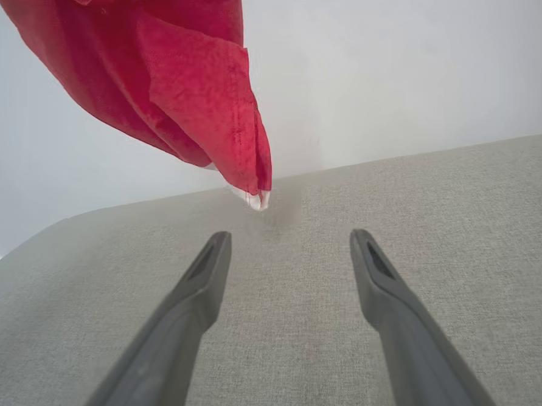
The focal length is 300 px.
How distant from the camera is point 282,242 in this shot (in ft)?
1.004

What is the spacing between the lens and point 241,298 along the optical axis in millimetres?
255

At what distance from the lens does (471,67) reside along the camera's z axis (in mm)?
482

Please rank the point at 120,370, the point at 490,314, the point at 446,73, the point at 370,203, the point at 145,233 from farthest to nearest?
the point at 446,73 > the point at 145,233 > the point at 370,203 > the point at 490,314 > the point at 120,370

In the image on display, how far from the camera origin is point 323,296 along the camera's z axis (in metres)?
0.229

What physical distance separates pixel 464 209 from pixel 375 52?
357 mm

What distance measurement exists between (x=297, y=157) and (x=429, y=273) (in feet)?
1.480

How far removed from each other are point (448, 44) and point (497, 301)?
0.463 metres

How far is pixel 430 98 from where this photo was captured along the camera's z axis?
520 millimetres

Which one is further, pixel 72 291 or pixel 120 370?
pixel 72 291

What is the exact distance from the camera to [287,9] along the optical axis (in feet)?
1.700

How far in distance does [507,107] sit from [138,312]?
2.096 ft

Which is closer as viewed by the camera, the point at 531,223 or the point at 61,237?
the point at 531,223

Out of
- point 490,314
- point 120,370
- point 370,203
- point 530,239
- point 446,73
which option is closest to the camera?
point 120,370

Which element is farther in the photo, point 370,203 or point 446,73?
point 446,73

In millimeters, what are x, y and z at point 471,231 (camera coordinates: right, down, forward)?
(175, 24, 240)

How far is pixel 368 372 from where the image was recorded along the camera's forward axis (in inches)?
6.74

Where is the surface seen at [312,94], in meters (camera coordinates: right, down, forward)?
(0.080, -0.202, 0.569)

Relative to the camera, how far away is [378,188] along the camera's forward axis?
350mm

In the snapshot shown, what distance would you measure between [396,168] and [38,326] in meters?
0.453

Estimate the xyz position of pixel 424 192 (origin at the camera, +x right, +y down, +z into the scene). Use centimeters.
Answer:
(16.9, -1.3, 31.3)

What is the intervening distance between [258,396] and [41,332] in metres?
0.256

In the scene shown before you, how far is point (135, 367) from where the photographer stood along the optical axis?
0.200 ft
